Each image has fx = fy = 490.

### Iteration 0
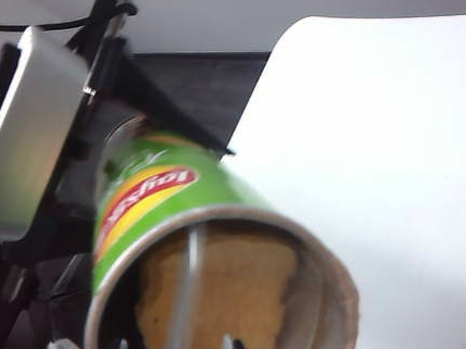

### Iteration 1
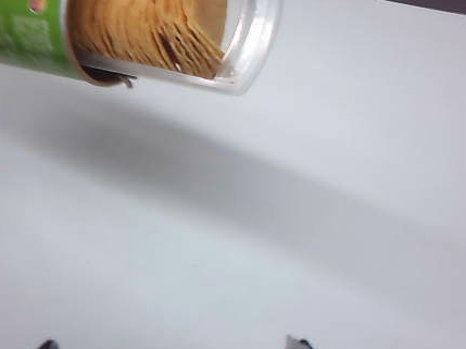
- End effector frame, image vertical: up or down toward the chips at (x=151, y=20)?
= up
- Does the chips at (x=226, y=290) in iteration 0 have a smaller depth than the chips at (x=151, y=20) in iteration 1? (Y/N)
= Y
